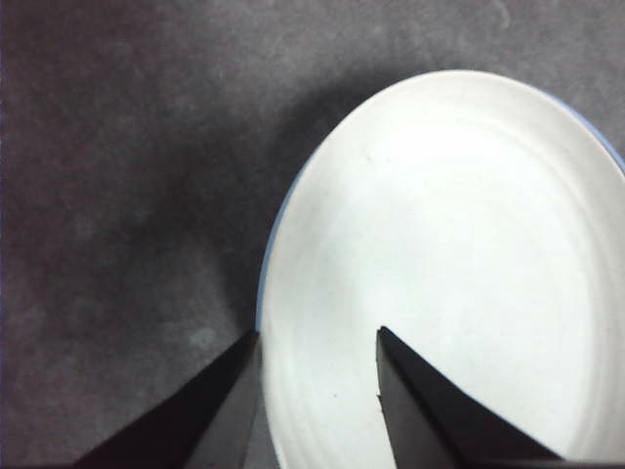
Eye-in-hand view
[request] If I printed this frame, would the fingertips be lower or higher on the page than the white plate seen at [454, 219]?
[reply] lower
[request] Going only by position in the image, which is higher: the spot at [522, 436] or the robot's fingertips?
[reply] the robot's fingertips
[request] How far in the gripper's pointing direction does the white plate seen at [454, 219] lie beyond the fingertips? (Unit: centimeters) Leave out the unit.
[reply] 8.5
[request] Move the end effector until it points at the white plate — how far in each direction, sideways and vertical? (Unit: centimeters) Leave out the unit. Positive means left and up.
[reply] (-6.0, 0.8)
